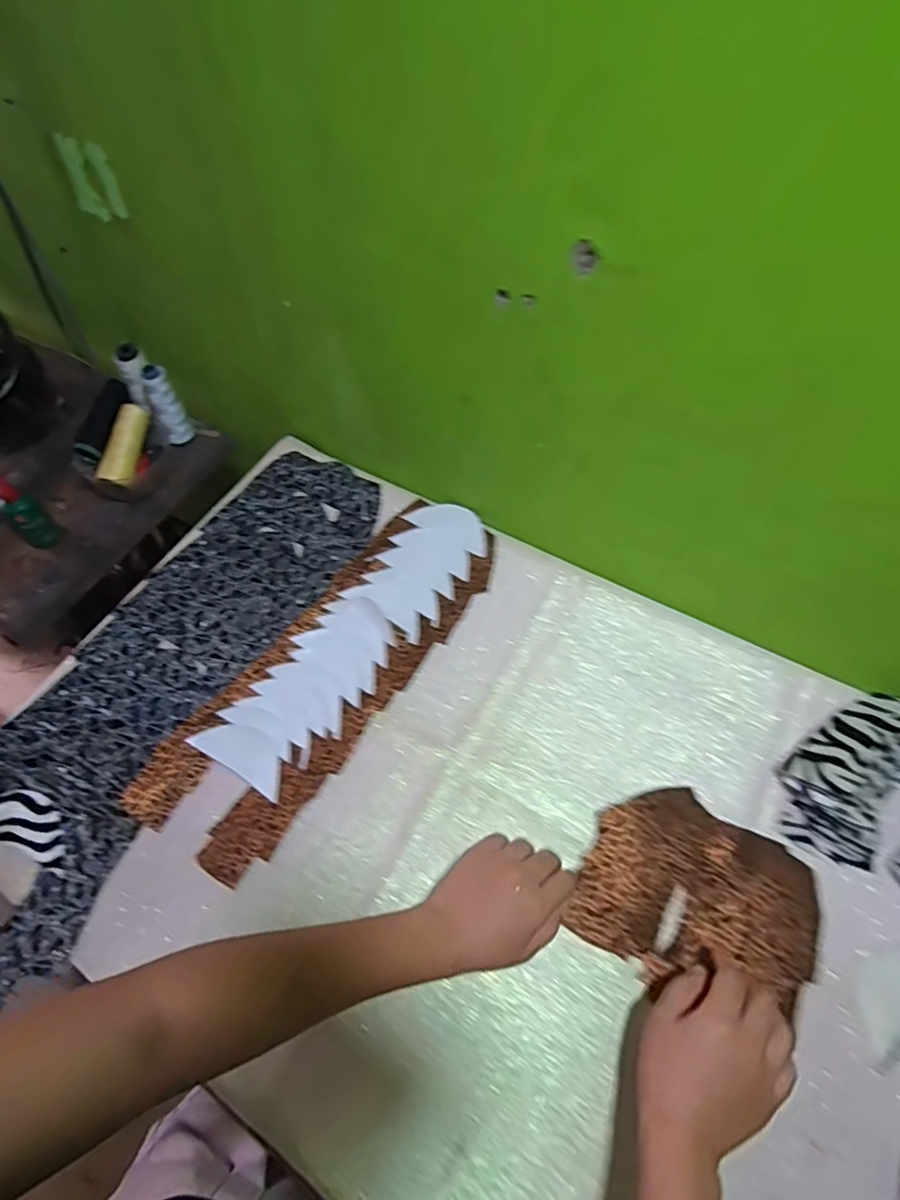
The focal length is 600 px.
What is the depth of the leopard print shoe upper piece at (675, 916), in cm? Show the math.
Edges: (584, 855), (814, 973)
True span ≈ 21.8 cm
Span in pixels = √((814 − 584)² + (973 − 855)²) = 259 px
Distance from the camera = focal length × true span ÷ span in pixels = 600 × 21.8 ÷ 259 = 50.5 cm
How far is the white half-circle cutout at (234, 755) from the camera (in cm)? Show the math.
Edges: (189, 737), (277, 799)
True span ≈ 10.8 cm
Span in pixels = √((277 − 189)² + (799 − 737)²) = 108 px
Distance from the camera = focal length × true span ÷ span in pixels = 600 × 10.8 ÷ 108 = 60.0 cm
